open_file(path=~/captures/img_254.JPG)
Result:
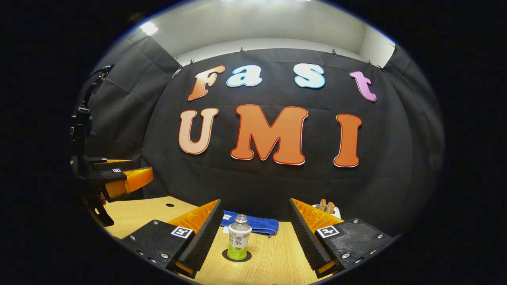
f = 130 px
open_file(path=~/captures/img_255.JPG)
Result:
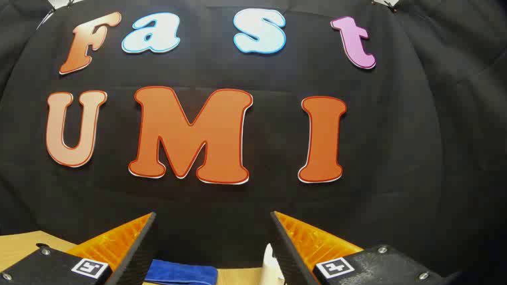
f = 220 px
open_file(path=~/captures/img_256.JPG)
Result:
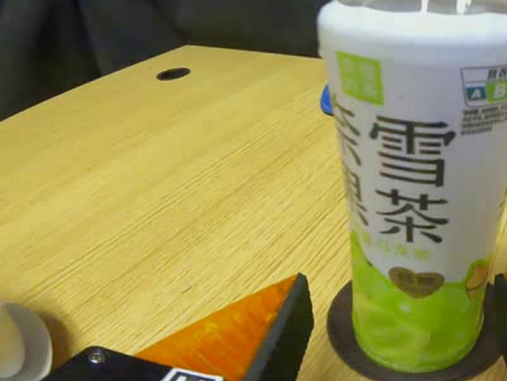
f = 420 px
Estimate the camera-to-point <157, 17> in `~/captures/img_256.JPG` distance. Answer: Approximately 75.2 cm
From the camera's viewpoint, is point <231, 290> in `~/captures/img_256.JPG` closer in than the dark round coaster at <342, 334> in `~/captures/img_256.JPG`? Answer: No
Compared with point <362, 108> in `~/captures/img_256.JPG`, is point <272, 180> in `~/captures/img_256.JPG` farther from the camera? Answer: Yes
